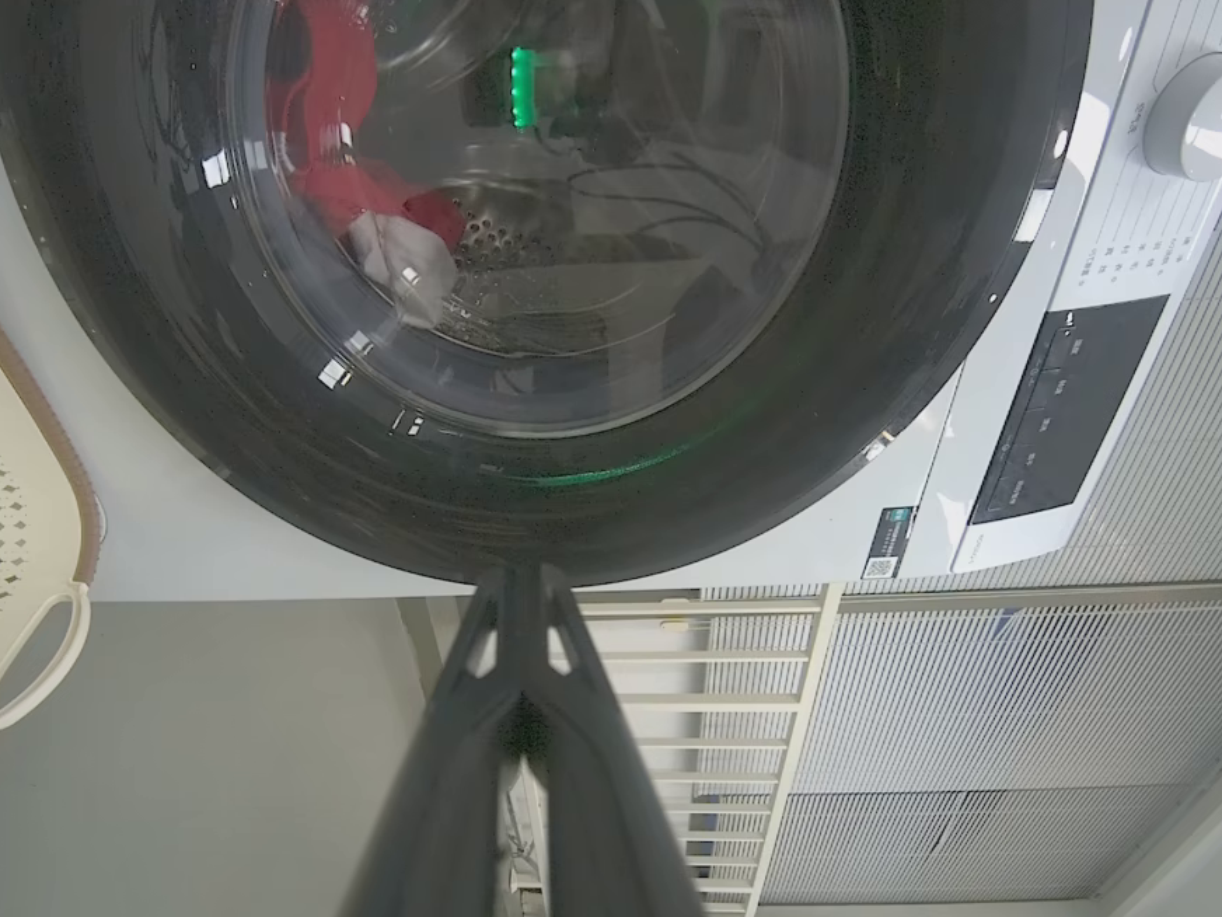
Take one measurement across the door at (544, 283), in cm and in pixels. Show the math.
Actual span ≈ 46.4 cm
Edge pixels: (58, 283), (998, 283)
Apparent span = 998 − 58 = 940 px
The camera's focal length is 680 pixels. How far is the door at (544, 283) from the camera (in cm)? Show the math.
Depth = focal length × actual span ÷ apparent span = 680 × 46.4 ÷ 940 = 33.6 cm
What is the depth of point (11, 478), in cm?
44.6
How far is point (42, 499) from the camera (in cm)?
45.3
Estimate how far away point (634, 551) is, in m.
0.421
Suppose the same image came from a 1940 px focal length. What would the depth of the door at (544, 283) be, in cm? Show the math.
Depth = focal length × actual span ÷ apparent span = 1940 × 46.4 ÷ 940 = 95.8 cm
